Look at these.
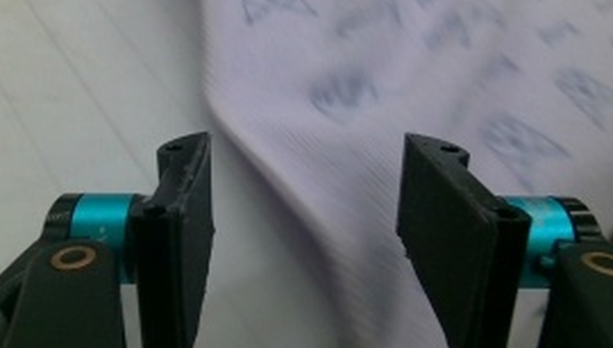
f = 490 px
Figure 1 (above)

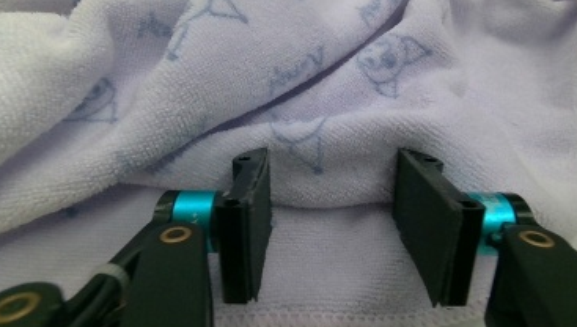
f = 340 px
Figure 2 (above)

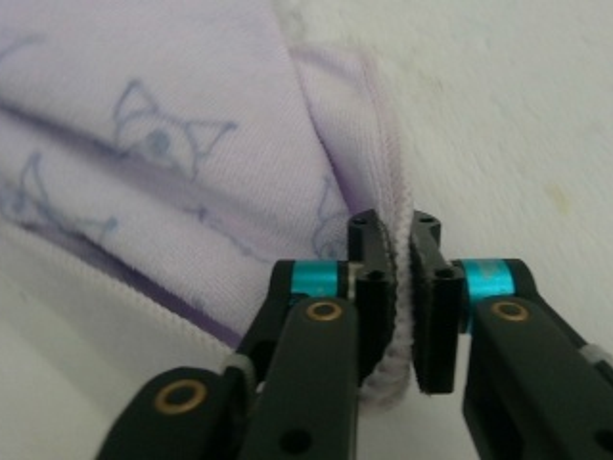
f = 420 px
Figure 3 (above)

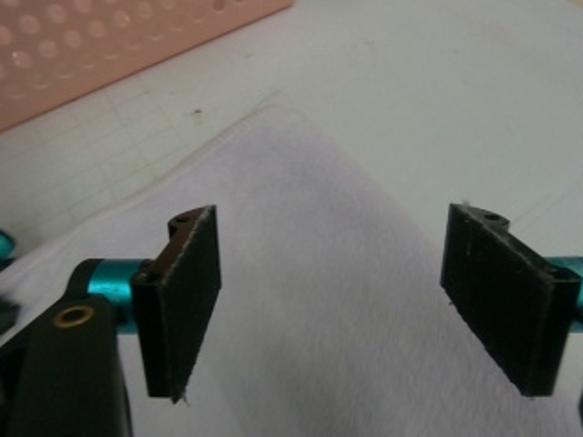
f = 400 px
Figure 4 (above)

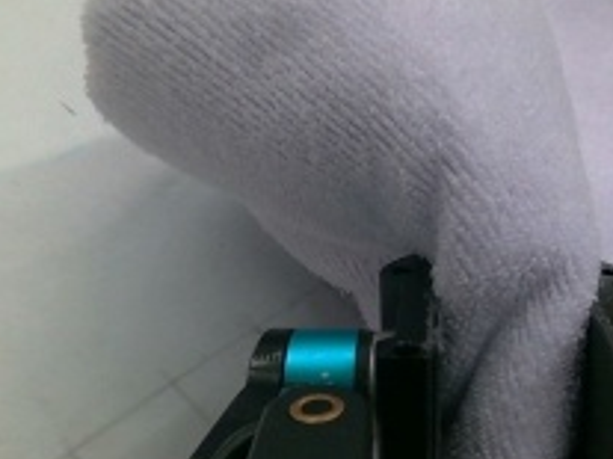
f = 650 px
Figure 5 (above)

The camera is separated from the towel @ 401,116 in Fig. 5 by 84 millimetres.
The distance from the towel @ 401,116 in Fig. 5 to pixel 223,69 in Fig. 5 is 24 millimetres.
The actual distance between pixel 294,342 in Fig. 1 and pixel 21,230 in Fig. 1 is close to 66 millimetres.
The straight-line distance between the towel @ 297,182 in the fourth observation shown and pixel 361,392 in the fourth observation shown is 101 millimetres.
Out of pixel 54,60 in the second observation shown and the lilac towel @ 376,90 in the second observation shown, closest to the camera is pixel 54,60 in the second observation shown.
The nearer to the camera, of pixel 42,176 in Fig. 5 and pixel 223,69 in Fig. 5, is pixel 223,69 in Fig. 5.
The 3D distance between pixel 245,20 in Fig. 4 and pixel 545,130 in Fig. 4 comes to 198 millimetres.
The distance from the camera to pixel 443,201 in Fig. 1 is 87 millimetres.
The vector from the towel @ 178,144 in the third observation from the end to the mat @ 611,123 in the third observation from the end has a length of 144 millimetres.
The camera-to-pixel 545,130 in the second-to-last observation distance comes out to 203 millimetres.
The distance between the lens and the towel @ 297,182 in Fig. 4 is 201 millimetres.
